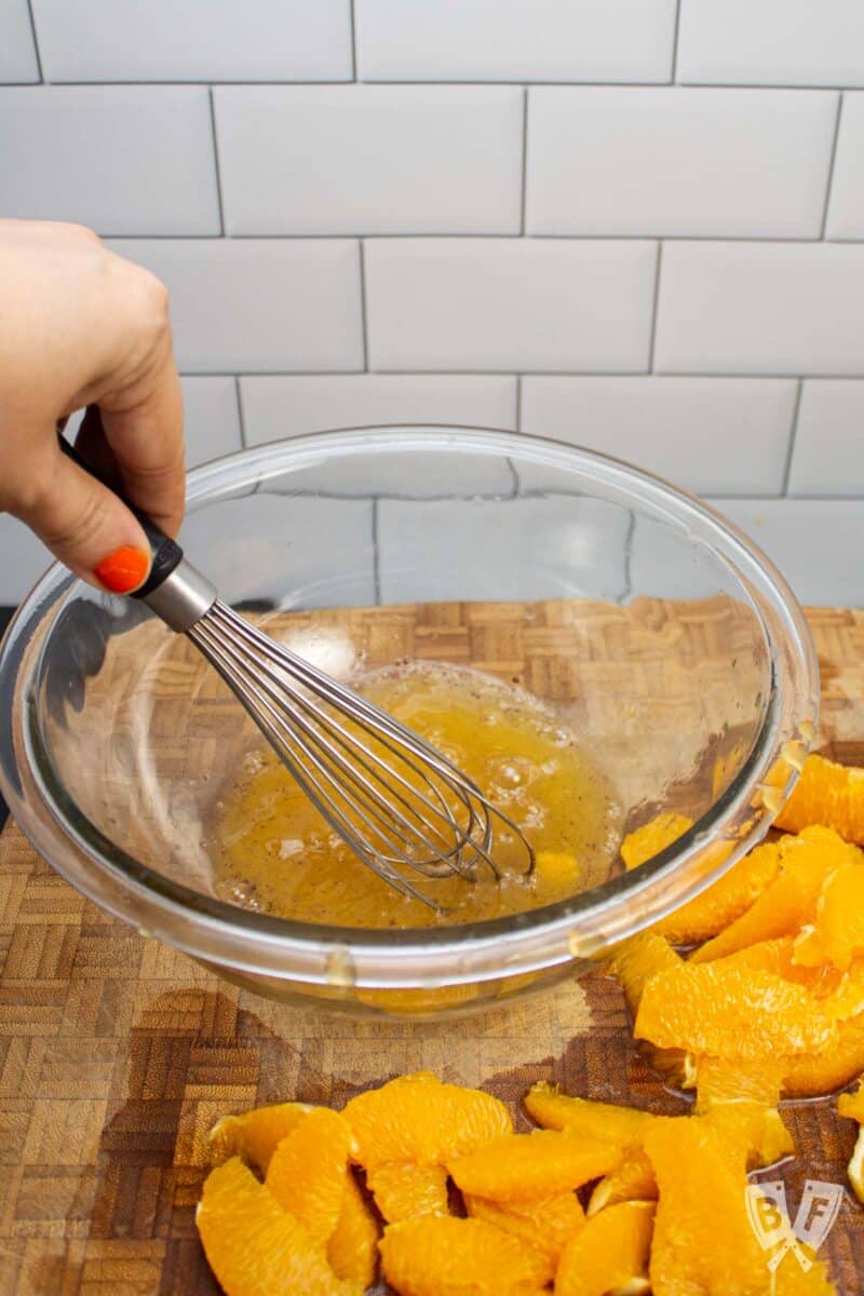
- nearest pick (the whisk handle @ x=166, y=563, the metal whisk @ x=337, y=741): The whisk handle.
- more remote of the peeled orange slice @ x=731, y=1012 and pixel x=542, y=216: Pixel x=542, y=216.
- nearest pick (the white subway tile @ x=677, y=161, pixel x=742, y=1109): Pixel x=742, y=1109.
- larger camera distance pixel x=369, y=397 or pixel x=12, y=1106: Pixel x=369, y=397.
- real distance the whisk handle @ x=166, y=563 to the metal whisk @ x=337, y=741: 14.8 centimeters.
